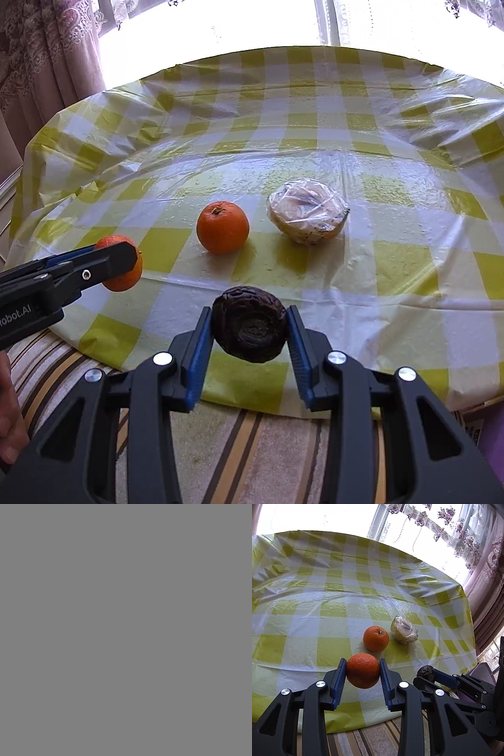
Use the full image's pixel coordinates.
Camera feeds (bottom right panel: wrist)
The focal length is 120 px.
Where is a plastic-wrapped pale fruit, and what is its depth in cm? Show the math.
Location: (404, 629)
Opposite edges: (392, 621), (415, 641)
Size in the image = √((415 − 392)² + (641 − 621)²) = 30 px
True size ≈ 6.0 cm
Distance = focal length × true size ÷ size in the image = 120 × 6.0 ÷ 30 = 24.0 cm
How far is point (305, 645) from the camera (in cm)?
17.9
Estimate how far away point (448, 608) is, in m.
0.41
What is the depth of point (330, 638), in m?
0.20
